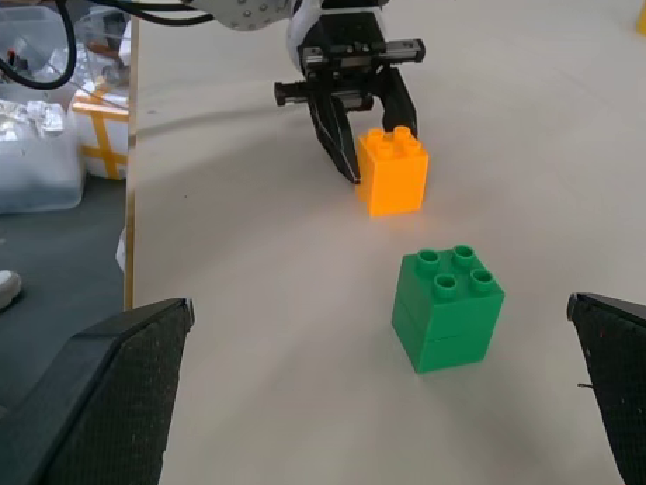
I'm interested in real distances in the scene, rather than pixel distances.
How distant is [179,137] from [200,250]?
0.12 metres

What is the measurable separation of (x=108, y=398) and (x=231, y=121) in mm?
345

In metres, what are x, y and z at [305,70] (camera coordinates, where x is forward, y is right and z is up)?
(0.340, -0.010, 0.103)

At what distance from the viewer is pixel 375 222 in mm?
303

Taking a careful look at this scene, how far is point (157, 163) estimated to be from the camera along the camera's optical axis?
34.4 cm

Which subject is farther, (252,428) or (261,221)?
(261,221)

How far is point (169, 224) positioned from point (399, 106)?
0.16 metres

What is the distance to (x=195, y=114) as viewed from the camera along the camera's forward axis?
0.40 m

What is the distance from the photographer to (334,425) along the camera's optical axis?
0.651 feet

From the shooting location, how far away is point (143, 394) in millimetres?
81

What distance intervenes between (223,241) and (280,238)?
0.03 meters

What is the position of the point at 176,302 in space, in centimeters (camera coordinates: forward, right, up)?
(9.8, -2.5, -1.1)

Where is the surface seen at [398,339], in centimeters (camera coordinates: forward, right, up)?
(23.4, 3.2, -4.1)

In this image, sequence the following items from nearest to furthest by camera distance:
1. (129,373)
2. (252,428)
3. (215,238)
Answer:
1. (129,373)
2. (252,428)
3. (215,238)

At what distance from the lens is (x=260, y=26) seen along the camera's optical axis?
0.38 meters

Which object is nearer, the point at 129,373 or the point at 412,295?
the point at 129,373

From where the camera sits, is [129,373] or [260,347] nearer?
[129,373]

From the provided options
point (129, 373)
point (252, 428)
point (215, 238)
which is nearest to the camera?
point (129, 373)

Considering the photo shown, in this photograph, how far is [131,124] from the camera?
38.5 cm

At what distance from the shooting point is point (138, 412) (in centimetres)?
7.9

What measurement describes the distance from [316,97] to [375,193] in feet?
0.28

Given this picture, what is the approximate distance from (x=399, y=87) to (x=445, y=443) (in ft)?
0.78

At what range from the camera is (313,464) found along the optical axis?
0.19 metres
